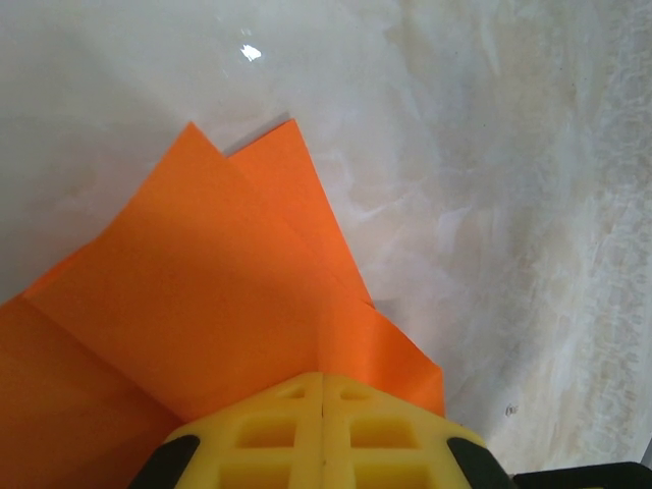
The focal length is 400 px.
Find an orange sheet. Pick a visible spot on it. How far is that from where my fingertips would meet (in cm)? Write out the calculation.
Where the fingertips would meet: at (322, 394), depth ≈ 9.4 cm
Orange sheet: at (200, 294), depth ≈ 7.2 cm
Ahead = object depth - fingertip depth = 7.2 - 9.4 = -2.2 cm
Right of the fingertips ≈ -2.2 cm
Down from the fingertips ≈ -2.6 cm
Total distance = √(ahead² + right² + down²) = √((-2.2)² + (-2.2)² + (-2.6)²) = 4.1 cm
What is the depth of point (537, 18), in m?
0.16
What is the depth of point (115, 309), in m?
0.06
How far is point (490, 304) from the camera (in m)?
0.15
